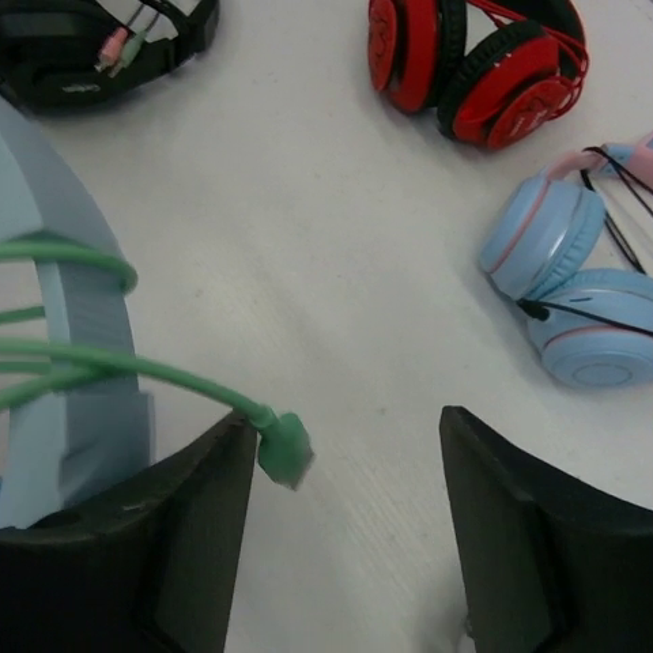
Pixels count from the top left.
Is the ear cushion at (502, 41) right of the gripper or left of it?
Answer:
Going by the photo, right.
In the photo, does the headphones at (520, 78) appear to the left of the hand? (Y/N)
Answer:
N
How far forward until the jaws are level with the ear cushion at (502, 41)?
Answer:
Approx. 0.281 metres.
